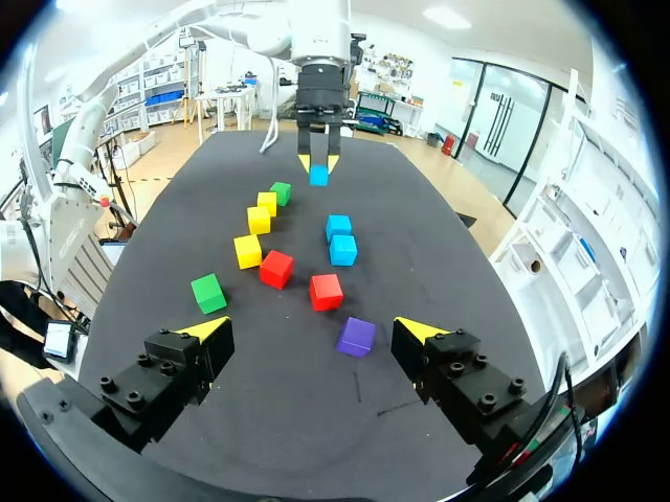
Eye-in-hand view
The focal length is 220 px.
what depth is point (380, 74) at about 343.8 centimeters
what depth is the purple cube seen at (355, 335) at about 20.1 centimeters
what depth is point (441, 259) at about 34.2 centimeters
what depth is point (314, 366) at about 20.0 centimeters
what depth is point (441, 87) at about 342.5 centimeters
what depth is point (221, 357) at about 8.7 centimeters
